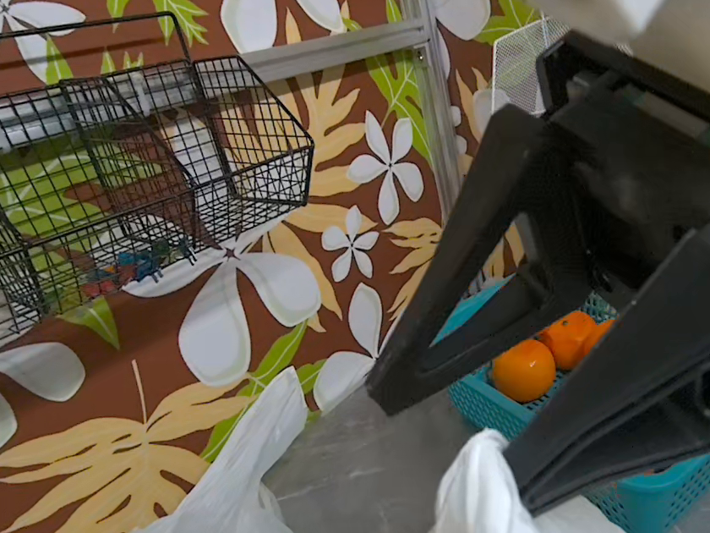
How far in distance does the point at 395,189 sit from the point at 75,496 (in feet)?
1.68

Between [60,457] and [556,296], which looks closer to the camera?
[556,296]

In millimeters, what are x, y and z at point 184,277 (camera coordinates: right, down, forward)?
(-167, 14, 660)

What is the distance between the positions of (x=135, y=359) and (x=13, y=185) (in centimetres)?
17.7

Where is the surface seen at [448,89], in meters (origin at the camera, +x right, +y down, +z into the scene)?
(0.147, -0.247, 0.871)

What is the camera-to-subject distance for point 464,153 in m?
0.90

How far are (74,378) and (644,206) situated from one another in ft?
1.90

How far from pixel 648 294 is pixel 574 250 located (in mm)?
58

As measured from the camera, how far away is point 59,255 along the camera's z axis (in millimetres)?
579

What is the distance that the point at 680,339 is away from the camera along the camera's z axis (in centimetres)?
9.6

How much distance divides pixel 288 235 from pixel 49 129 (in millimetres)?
264

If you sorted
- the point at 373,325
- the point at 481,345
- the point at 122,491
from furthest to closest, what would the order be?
the point at 373,325 > the point at 122,491 > the point at 481,345

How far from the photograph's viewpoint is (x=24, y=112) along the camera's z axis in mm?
530

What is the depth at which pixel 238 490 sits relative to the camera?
498 mm

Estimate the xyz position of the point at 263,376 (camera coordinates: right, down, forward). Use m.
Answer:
(-0.102, 0.127, 0.727)

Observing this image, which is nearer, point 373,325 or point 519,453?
point 519,453

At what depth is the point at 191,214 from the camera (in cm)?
64.5

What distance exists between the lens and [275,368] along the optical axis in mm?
738

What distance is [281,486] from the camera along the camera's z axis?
0.64 metres

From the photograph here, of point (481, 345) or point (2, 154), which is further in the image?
point (2, 154)

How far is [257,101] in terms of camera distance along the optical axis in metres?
0.69

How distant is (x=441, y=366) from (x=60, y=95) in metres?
0.49

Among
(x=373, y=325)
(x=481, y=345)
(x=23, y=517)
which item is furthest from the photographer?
(x=373, y=325)
